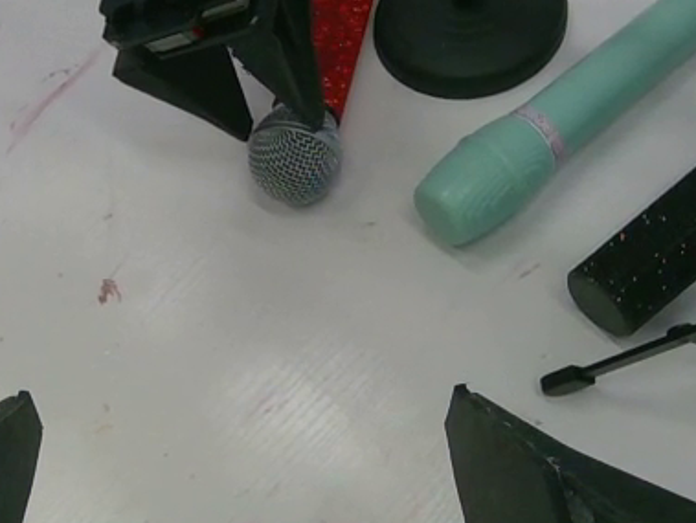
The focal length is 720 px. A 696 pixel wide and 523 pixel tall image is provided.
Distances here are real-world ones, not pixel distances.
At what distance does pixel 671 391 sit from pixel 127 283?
0.930 feet

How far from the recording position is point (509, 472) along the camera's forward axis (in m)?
0.113

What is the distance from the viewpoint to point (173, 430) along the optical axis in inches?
14.15

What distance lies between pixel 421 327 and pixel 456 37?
17.2 centimetres

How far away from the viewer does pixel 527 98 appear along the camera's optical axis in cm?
42.0

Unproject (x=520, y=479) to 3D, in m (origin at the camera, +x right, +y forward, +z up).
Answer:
(0.026, 0.108, -0.033)

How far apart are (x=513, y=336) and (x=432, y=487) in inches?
3.28

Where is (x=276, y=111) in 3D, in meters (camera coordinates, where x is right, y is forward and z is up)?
(-0.038, 0.380, 0.078)

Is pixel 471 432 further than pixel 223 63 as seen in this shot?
No

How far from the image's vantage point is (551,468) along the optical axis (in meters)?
0.101

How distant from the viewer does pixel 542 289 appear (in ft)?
1.207

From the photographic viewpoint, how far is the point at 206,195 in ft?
1.386

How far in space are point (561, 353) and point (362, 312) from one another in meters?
0.098

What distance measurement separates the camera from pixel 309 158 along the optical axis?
0.374m

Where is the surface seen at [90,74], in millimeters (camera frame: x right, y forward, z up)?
(-174, 480, 126)

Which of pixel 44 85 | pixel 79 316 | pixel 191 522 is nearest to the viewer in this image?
pixel 191 522

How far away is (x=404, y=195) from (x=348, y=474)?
15.4 centimetres

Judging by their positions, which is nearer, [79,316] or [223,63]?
[223,63]

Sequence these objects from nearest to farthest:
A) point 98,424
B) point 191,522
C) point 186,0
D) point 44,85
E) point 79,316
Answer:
point 186,0 → point 191,522 → point 98,424 → point 79,316 → point 44,85

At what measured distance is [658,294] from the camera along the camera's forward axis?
32.8 cm

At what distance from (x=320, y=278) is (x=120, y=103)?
0.624ft

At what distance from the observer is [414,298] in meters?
0.375

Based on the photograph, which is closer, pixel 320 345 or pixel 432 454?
pixel 432 454
